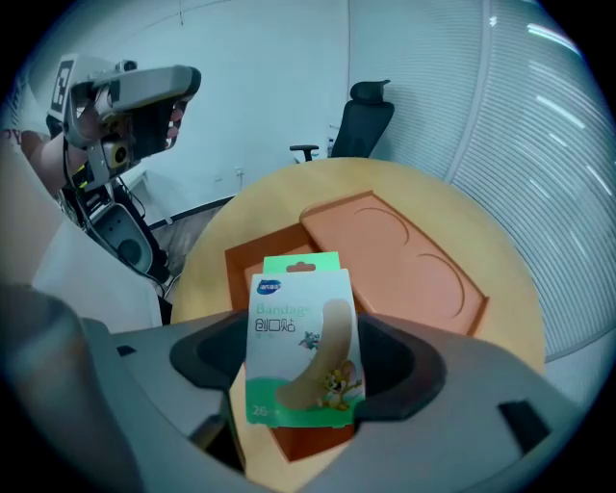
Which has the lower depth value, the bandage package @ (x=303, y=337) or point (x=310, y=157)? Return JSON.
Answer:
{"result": "bandage package @ (x=303, y=337)"}
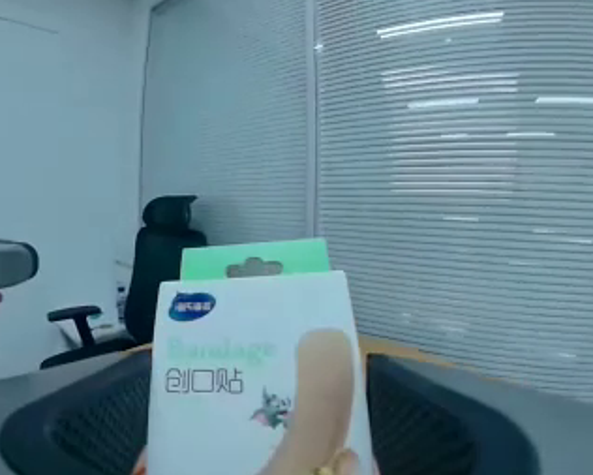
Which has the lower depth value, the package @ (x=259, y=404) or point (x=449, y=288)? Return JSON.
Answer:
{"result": "package @ (x=259, y=404)"}
